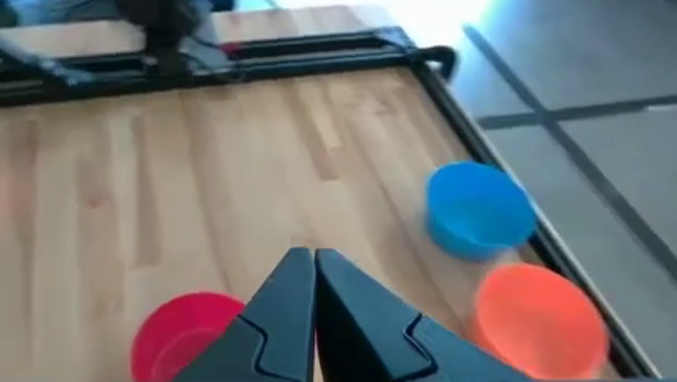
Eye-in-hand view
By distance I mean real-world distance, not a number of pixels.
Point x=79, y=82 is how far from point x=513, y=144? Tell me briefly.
Just about 182.2 centimetres.
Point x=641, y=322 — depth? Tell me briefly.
Depth: 169.8 centimetres.
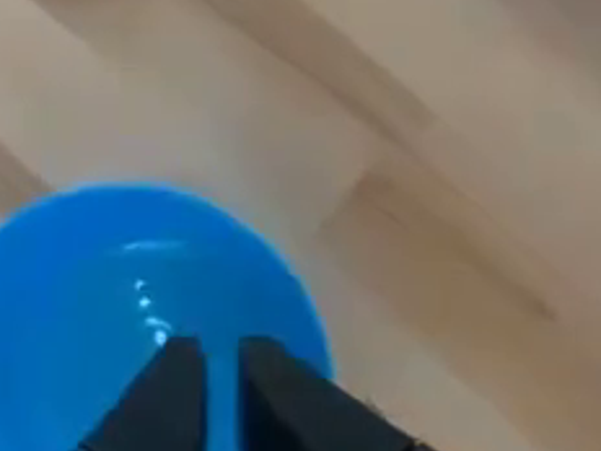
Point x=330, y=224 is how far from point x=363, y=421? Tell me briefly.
Just about 19.3 centimetres.
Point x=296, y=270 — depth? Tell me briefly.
Depth: 27.6 centimetres.
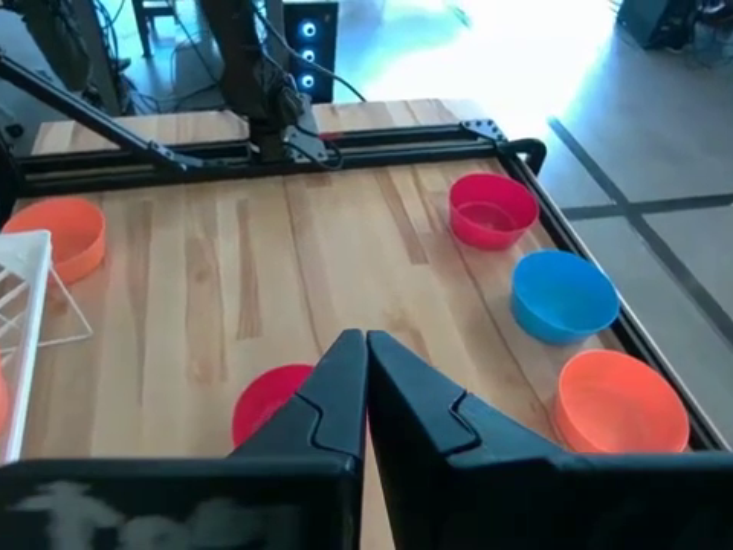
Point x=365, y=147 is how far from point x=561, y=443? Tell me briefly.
Just about 50.1 centimetres.
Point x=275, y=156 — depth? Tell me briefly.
Depth: 72.7 centimetres.
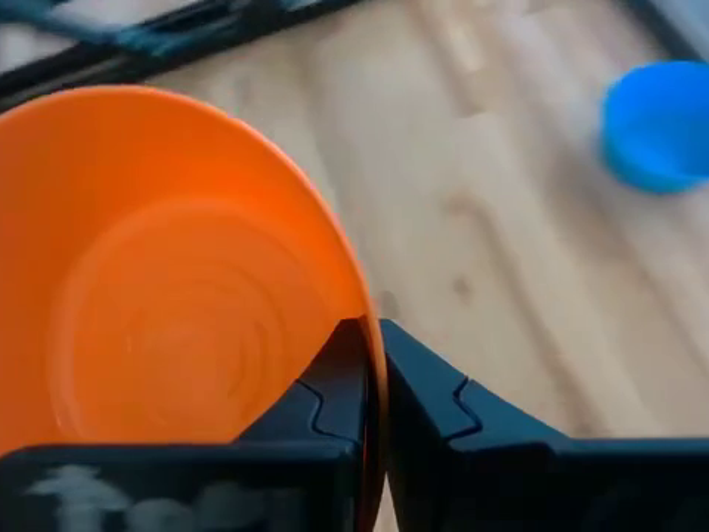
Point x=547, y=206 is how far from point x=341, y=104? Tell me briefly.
Just about 23.4 centimetres.
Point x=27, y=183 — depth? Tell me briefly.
Depth: 12.0 centimetres.
